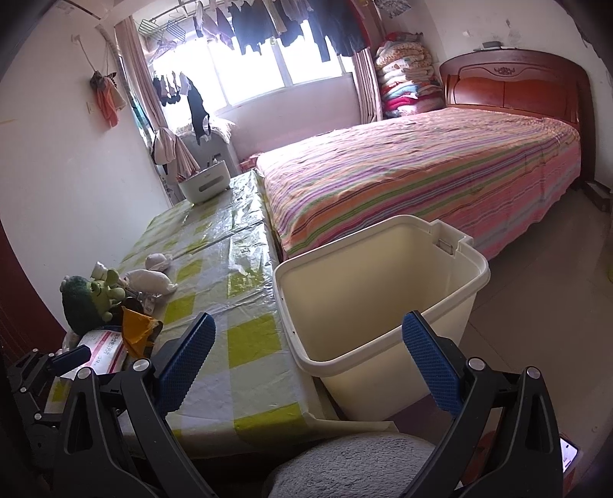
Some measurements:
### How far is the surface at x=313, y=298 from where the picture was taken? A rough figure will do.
0.31 m

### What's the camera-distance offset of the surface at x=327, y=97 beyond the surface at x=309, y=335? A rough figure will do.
2.17 m

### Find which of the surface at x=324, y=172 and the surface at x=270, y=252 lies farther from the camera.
the surface at x=324, y=172

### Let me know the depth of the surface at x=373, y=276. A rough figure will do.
0.32 m

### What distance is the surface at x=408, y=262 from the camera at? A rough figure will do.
0.33 m

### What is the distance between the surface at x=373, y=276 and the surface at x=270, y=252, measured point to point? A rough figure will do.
0.16 m

